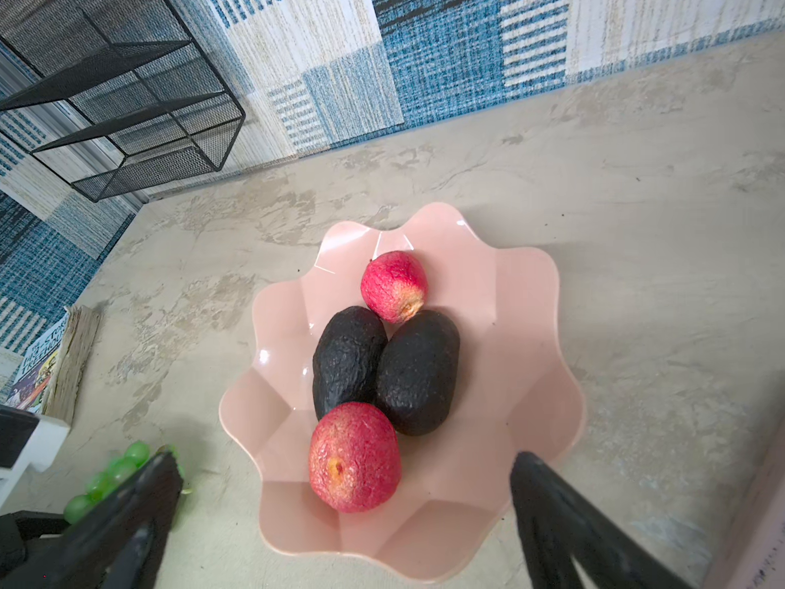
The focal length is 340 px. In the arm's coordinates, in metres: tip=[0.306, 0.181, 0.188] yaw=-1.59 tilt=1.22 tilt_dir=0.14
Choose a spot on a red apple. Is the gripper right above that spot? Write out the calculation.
Red apple: pixel (355, 455)
Where the gripper would land: (435, 534)
Error right in the picture ≈ -0.035 m
Error up in the picture ≈ 0.035 m
Picture right, in the arm's axes = (cos(yaw), sin(yaw)) = (cos(-1.59), sin(-1.59)) = (-0.019, -1.000)
Picture up, in the arm's axes = (-sin(yaw), cos(yaw)) = (1.000, -0.019)
Move = error right × picture right + error up × picture up = -0.035 × (-0.019, -1.000) + 0.035 × (1.000, -0.019) = (0.036, 0.034) m
Target = tip + move = (0.306, 0.181) + (0.036, 0.034) = (0.342, 0.215) m
Length of the move = √(0.036² + 0.034²) = 0.050 m
Lined up (within 0.02 m)? 0.050 ≥ 0.02, so no
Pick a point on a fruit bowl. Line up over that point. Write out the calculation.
Fruit bowl: pixel (520, 402)
Where the gripper would land: (435, 534)
Error right in the picture ≈ 0.061 m
Error up in the picture ≈ 0.063 m
Picture right, in the arm's axes = (cos(yaw), sin(yaw)) = (cos(-1.59), sin(-1.59)) = (-0.019, -1.000)
Picture up, in the arm's axes = (-sin(yaw), cos(yaw)) = (1.000, -0.019)
Move = error right × picture right + error up × picture up = 0.061 × (-0.019, -1.000) + 0.063 × (1.000, -0.019) = (0.062, -0.062) m
Target = tip + move = (0.306, 0.181) + (0.062, -0.062) = (0.368, 0.119) m
Length of the move = √(0.062² + (-0.062)²) = 0.088 m
Lined up before the move (within 0.02 m)? 0.088 ≥ 0.02, so no
